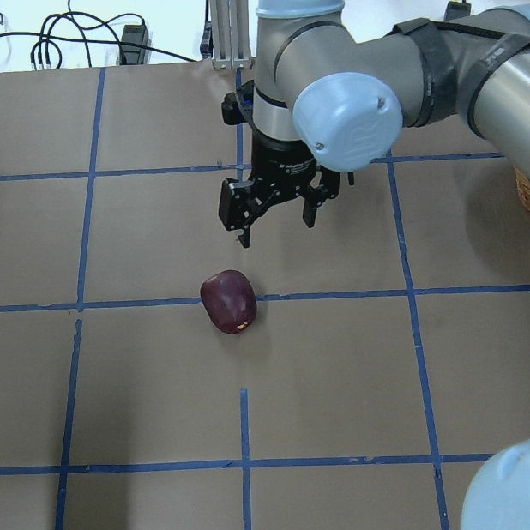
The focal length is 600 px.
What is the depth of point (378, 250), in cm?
90.3
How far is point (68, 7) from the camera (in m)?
1.268
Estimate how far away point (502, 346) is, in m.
0.833
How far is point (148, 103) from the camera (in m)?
1.047
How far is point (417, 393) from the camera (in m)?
0.811
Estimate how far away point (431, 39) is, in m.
0.472
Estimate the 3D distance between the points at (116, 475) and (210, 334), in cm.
23.1
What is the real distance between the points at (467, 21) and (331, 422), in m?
0.503
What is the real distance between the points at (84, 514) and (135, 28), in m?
0.942
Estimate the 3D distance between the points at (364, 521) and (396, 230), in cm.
43.0
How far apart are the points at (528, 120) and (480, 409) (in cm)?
48.6
